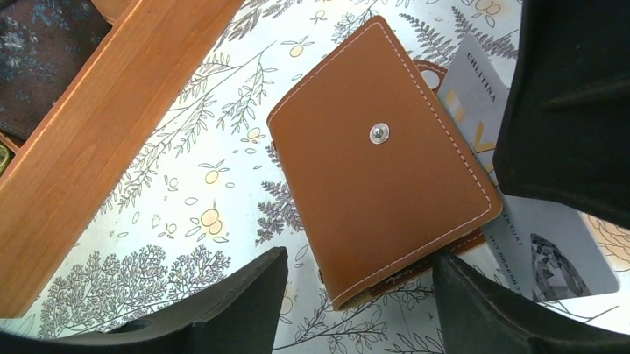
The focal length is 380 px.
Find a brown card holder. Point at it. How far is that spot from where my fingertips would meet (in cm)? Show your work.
Where the fingertips would meet: pixel (361, 256), depth ≈ 14.9 cm
Brown card holder: pixel (383, 161), depth ≈ 14.9 cm
Ahead = object depth − fingertip depth = 14.9 − 14.9 = 0.0 cm
Right of the fingertips ≈ 0.9 cm
Down from the fingertips ≈ -3.7 cm
Distance = √(ahead² + right² + down²) = √(0.0² + 0.9² + (-3.7)²) = 3.8 cm
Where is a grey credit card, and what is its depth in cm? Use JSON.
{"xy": [554, 253], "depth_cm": 11.2}
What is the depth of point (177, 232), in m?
0.205
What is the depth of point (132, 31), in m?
0.202
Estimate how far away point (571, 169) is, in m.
0.084
